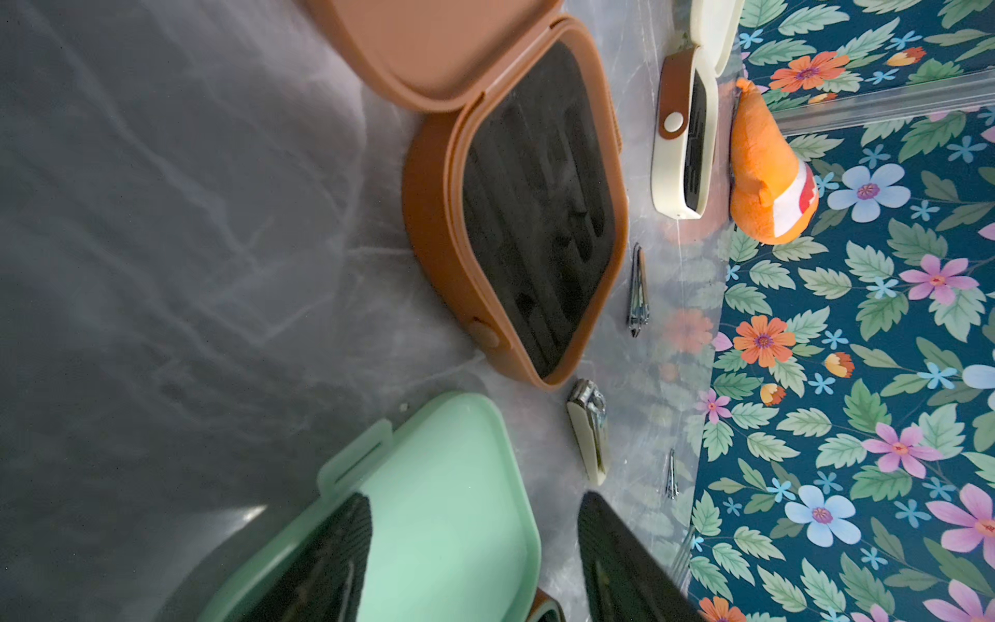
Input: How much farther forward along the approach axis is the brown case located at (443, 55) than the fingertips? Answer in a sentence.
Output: The approach-axis offset between the TCP and the brown case located at (443, 55) is 0.041 meters.
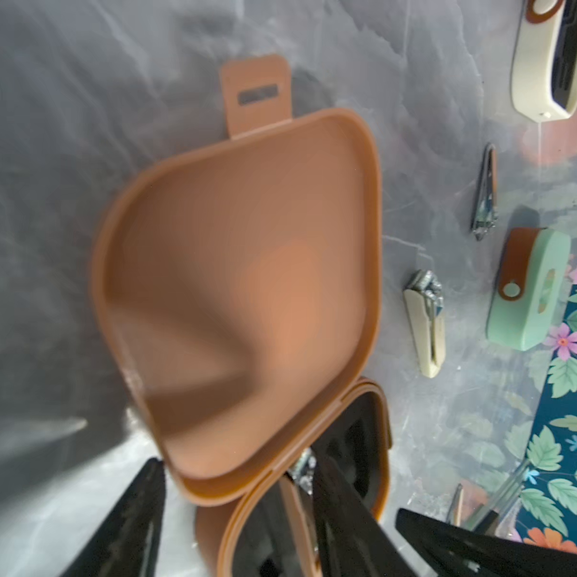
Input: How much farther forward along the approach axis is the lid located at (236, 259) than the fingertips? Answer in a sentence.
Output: The approach-axis offset between the TCP and the lid located at (236, 259) is 0.039 meters.
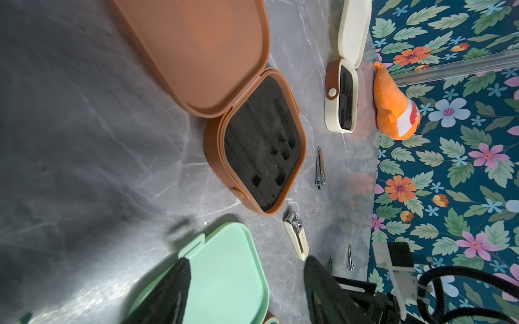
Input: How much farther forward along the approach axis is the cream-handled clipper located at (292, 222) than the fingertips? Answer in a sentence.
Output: The approach-axis offset between the TCP and the cream-handled clipper located at (292, 222) is 0.104 meters.
